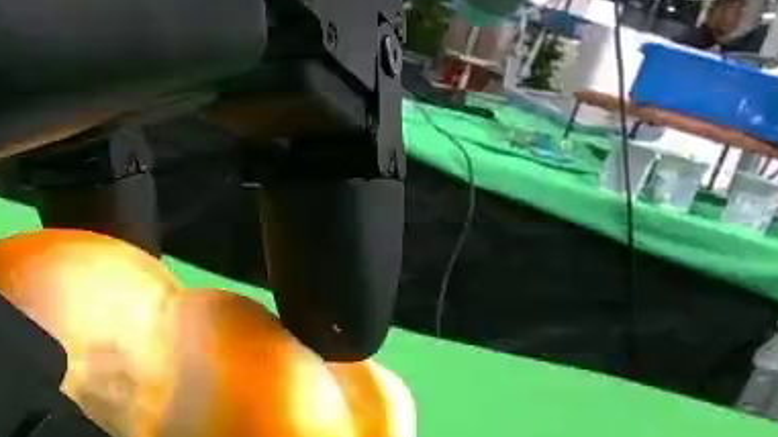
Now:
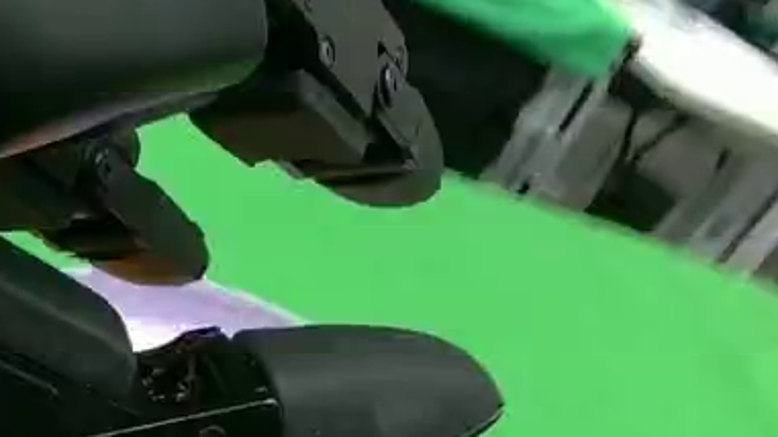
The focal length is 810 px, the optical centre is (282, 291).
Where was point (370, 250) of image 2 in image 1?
out of view
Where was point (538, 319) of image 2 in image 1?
out of view
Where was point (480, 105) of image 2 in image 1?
[712, 349]
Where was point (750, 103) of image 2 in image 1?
out of view
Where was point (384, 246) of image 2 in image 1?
out of view
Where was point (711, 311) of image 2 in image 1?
out of view
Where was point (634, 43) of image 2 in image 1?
out of view
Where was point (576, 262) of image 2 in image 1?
out of view
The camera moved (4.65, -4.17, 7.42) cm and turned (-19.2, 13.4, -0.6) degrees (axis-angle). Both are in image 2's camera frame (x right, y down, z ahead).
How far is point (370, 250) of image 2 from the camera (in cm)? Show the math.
In image 1: out of view, so can't triangulate
Estimated depth ≈ 43.6 cm
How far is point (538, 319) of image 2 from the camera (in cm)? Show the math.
In image 1: out of view, so can't triangulate
Estimated depth ≈ 44.3 cm
